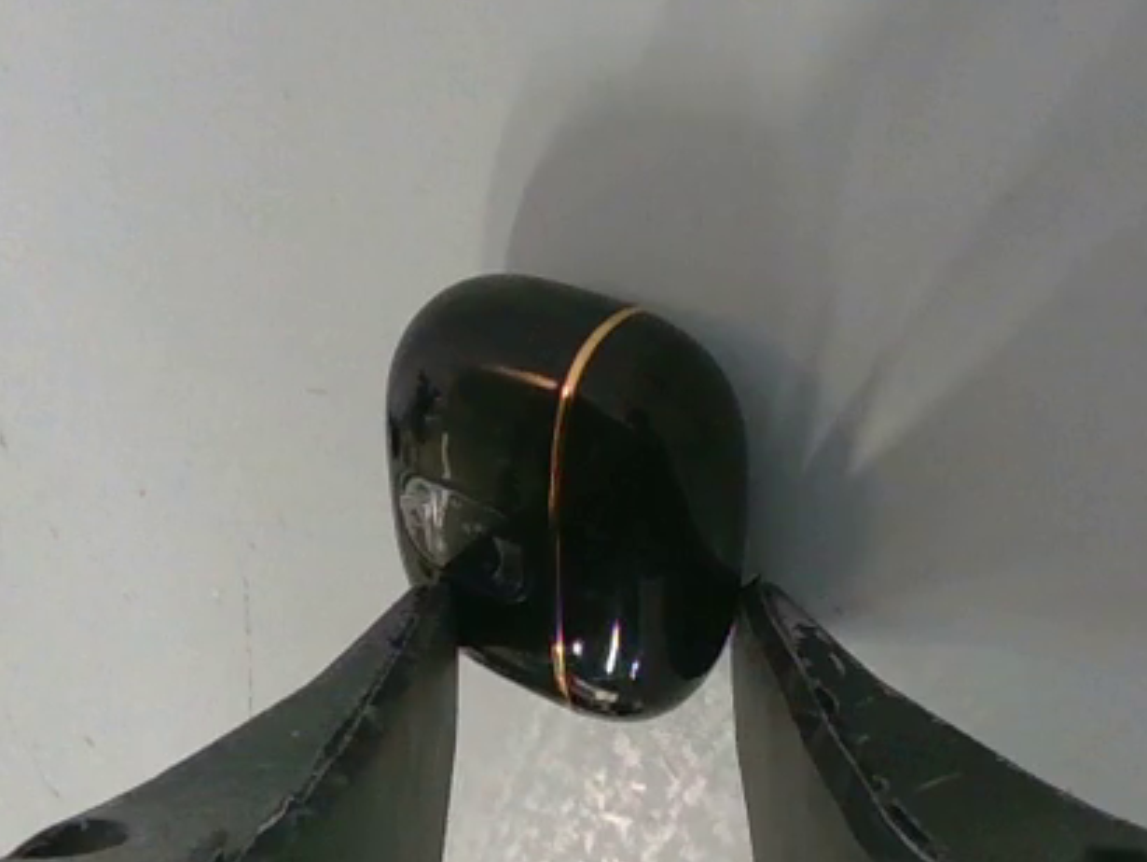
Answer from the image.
<question>Planning a pinch grasp: is the glossy black oval plastic pod at pixel x=563, y=412 narrower than the 8cm finger gap? Yes or no?</question>
<answer>Yes.</answer>
<question>Estimate the distance from the camera to the glossy black oval plastic pod at pixel x=563, y=412. No need to be exact. Answer in a sentence.</question>
<answer>I'd estimate 13cm.</answer>
